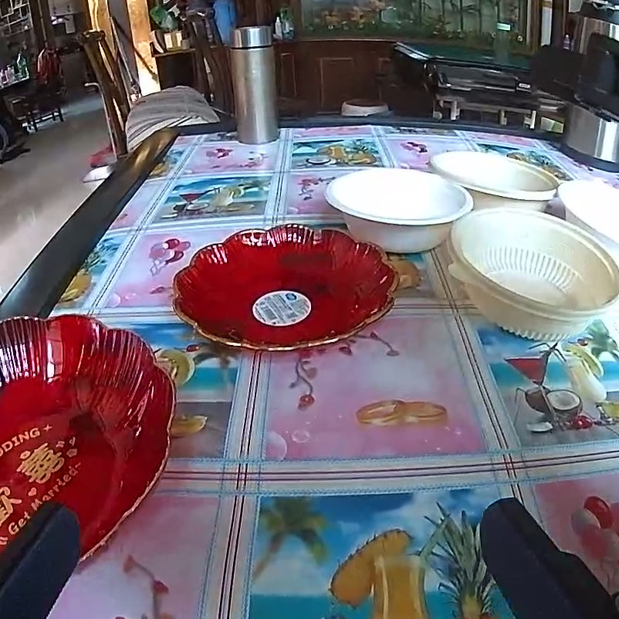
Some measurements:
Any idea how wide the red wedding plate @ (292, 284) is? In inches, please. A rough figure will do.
6 inches
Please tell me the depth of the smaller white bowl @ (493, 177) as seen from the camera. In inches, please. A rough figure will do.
Looks like 19 inches.
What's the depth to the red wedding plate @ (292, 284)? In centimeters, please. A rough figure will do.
Its depth is about 38 centimeters.
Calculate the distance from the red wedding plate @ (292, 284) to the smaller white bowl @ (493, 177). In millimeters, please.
302 millimeters or so.
